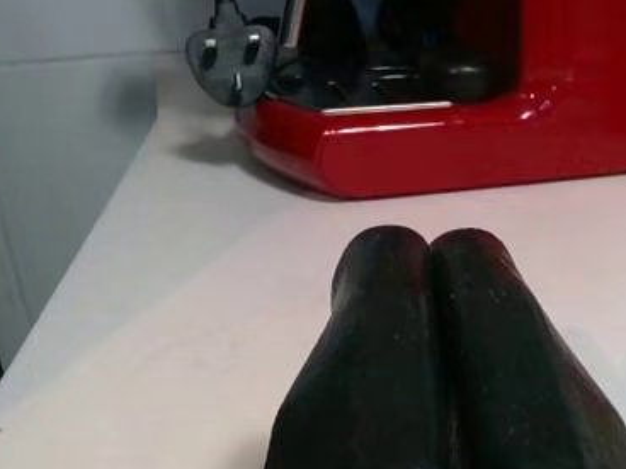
From the camera's viewpoint, is the spot at (31, 440) closer in than the spot at (538, 58)? (yes/no) Answer: Yes
Range to the spot at (165, 158)? Say it as you would aloud. Answer: Forty-one centimetres
how far the spot at (538, 58) from the spot at (63, 65)
Say it as you would aloud. Answer: Thirty-six centimetres
Estimate how far from the lens the spot at (63, 65) is. Say it as you would aloud. Answer: Fifty-two centimetres
How much distance separates the camera from the spot at (133, 201)? Say it as you would aloud. Answer: Thirty-five centimetres
